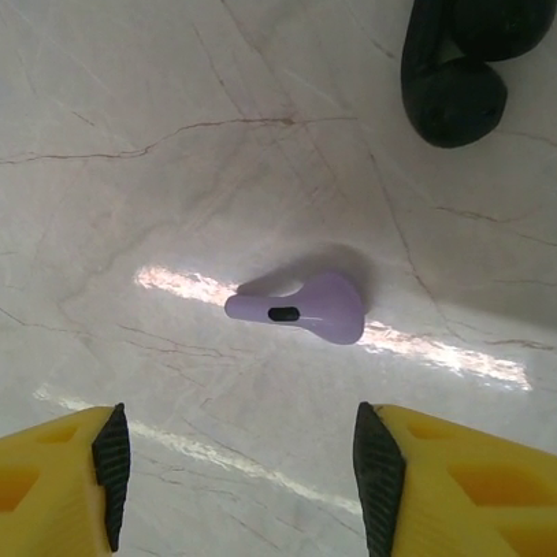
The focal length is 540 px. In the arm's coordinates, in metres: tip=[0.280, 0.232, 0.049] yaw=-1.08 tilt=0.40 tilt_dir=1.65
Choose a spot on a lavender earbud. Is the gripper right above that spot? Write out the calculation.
Lavender earbud: at (299, 307)
Going straight down, the gripper lands at: (300, 329)
Offset right in the picture ≈ 0.003 m
Offset up in the picture ≈ 0.012 m
Picture right, in the arm's axes = (cos(yaw), sin(yaw)) = (cos(-1.08), sin(-1.08)) = (0.471, -0.882)
Picture up, in the arm's axes = (-sin(yaw), cos(yaw)) = (0.882, 0.471)
Move = offset right × picture right + offset up × picture up = 0.003 × (0.471, -0.882) + 0.012 × (0.882, 0.471) = (0.012, 0.003) m
Goal = tip + move = (0.280, 0.232) + (0.012, 0.003) = (0.292, 0.235) m
Length of the move = √(0.012² + 0.003²) = 0.012 m
Lined up (within 0.02 m)? 0.012 < 0.02, so yes
